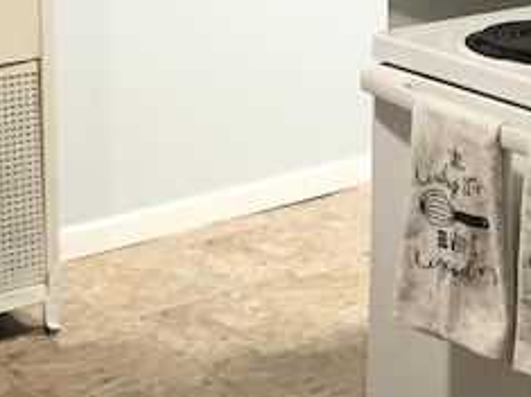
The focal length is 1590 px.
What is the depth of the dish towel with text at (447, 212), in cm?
202.9
